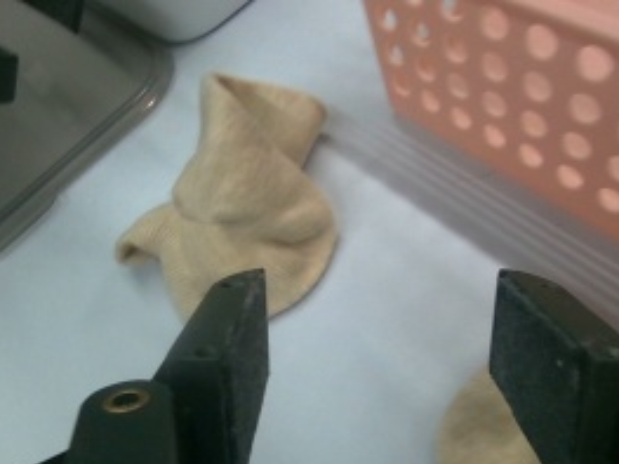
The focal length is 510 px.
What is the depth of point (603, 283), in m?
0.170
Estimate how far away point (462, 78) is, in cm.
16.9
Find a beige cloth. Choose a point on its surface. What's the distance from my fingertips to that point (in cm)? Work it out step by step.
Where the fingertips would meet: pixel (380, 312), depth: about 11.2 cm
Beige cloth: pixel (245, 217), depth: about 17.9 cm
Ahead = object depth - fingertip depth = 17.9 - 11.2 = 6.7 cm
Right of the fingertips: about -4.2 cm
Down from the fingertips: about -2.9 cm
Distance = sqrt(ahead^2 + right^2 + down^2) = sqrt(6.7^2 + (-4.2)^2 + (-2.9)^2) = 8.4 cm
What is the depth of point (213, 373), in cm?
7.1
